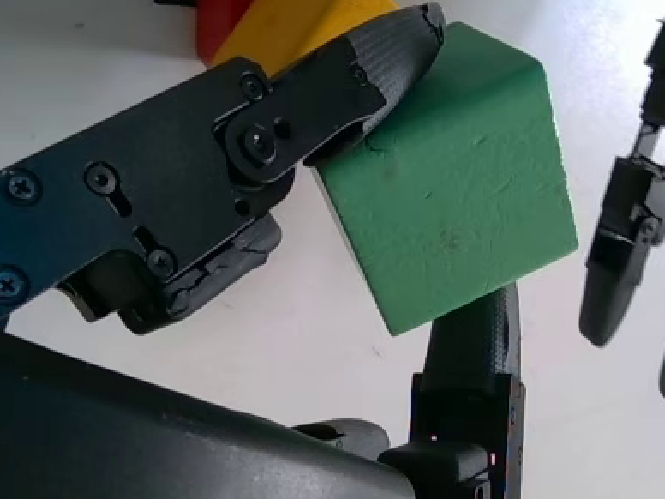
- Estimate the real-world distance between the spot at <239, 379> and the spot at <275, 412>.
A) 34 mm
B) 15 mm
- A) 34 mm
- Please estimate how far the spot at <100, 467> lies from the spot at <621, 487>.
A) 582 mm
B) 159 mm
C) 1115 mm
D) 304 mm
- A) 582 mm
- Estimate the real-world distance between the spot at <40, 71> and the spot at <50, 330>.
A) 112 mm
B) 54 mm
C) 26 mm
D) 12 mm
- A) 112 mm
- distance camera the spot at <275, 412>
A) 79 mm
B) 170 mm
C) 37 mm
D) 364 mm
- D) 364 mm
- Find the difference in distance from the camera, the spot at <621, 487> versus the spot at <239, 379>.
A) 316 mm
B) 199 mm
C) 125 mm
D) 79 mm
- B) 199 mm
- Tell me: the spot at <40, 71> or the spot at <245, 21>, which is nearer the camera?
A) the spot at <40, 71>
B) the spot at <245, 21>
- B) the spot at <245, 21>
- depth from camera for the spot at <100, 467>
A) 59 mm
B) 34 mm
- A) 59 mm
